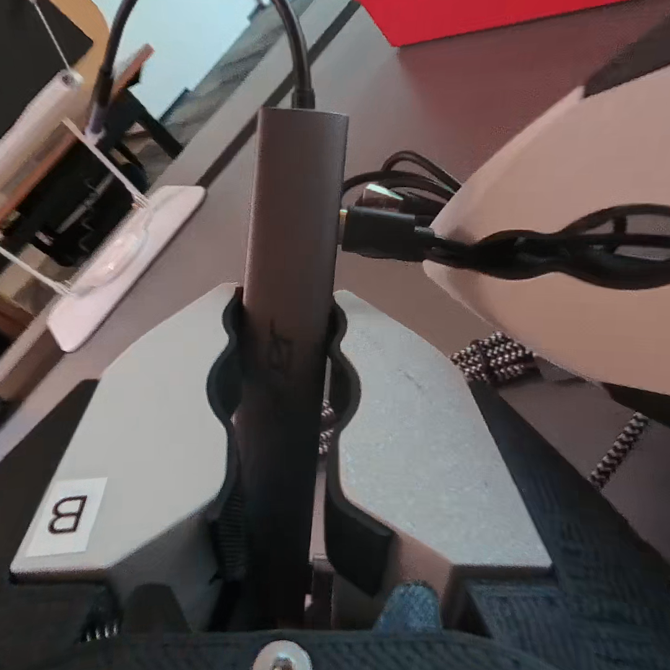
> Now find how far the spot at (x=610, y=337) is from the slim grey metal hub at (x=294, y=225). Use cm.
Roughly 6.9 centimetres.
> Distance, the spot at (x=427, y=123) to the spot at (x=83, y=40)? Use cm.
Roughly 34.5 centimetres.
> Estimate the distance between the camera and the slim grey metal hub at (x=294, y=225). Use cm.
Roughly 11.1 centimetres.
> The spot at (x=83, y=40) and the spot at (x=445, y=519): which one is nearer to the camera?
The spot at (x=445, y=519).
> From the camera, how far is the spot at (x=664, y=240)? Use cm.
Roughly 13.6 centimetres.
> What distance separates the spot at (x=603, y=89) from the camera? Use cm.
Roughly 9.2 centimetres.
> What's the camera's distance to the spot at (x=610, y=337)? Use cm.
Roughly 10.7 centimetres.
> How far apart are the spot at (x=320, y=141) and the spot at (x=445, y=519) in real space, point to point? Use cm.
Roughly 8.0 centimetres.
